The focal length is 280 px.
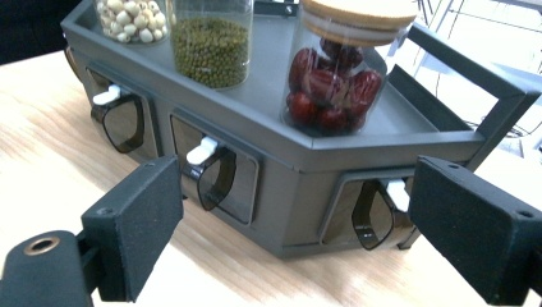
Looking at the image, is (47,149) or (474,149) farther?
(47,149)

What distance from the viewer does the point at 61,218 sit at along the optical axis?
0.24 metres

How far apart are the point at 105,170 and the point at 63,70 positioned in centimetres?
25.0

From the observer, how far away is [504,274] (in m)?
0.06

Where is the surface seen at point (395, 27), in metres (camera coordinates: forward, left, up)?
(0.126, -0.057, 0.057)

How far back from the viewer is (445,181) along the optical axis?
3.19 inches

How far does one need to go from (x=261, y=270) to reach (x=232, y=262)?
24 millimetres

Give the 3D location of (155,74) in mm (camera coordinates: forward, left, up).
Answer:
(185, 77, 53)

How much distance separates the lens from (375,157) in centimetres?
15.7

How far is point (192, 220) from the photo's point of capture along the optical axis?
0.820ft

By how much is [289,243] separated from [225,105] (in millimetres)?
113

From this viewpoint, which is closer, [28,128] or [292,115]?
[292,115]

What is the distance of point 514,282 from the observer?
0.211 ft

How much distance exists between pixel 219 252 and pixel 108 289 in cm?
17.1

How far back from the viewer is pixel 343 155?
0.15 m

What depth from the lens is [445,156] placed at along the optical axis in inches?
6.72

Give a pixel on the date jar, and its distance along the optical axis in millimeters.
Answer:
(332, 82), 149 millimeters
